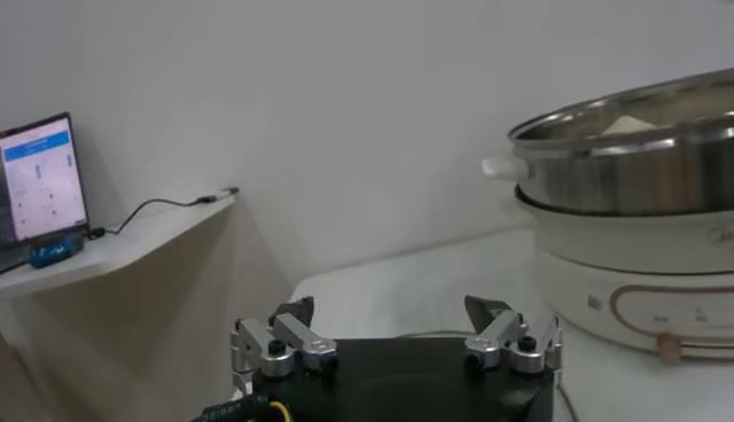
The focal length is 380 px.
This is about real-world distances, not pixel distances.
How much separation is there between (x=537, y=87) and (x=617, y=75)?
0.13 metres

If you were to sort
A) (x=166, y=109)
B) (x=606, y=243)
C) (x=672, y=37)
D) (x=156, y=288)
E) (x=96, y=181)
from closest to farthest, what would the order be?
1. (x=606, y=243)
2. (x=672, y=37)
3. (x=166, y=109)
4. (x=96, y=181)
5. (x=156, y=288)

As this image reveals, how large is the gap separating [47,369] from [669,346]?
4.270 feet

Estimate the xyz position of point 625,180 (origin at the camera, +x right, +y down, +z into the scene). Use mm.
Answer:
(212, -28, 311)

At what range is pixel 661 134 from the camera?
28.4cm

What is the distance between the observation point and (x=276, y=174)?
0.76m

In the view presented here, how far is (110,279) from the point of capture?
867 millimetres

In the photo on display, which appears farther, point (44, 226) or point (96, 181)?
point (96, 181)

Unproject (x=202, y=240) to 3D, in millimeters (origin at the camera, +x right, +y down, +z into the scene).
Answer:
(-365, 56, 815)

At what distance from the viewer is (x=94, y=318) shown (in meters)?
0.90

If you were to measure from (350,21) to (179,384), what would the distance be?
3.033 ft

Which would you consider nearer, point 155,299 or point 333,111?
point 333,111

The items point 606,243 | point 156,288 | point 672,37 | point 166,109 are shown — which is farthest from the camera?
point 156,288

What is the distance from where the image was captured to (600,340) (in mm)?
395

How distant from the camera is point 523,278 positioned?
1.826 ft

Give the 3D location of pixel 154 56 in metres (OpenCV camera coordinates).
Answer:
(-0.416, -0.303, 0.718)

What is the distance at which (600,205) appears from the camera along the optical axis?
334 millimetres

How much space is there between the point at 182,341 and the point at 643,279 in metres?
0.93

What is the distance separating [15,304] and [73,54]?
2.089ft

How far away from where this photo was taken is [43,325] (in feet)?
3.04

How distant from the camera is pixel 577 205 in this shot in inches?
13.97

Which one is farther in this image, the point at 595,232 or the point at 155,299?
the point at 155,299

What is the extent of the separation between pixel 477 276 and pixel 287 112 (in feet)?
1.50
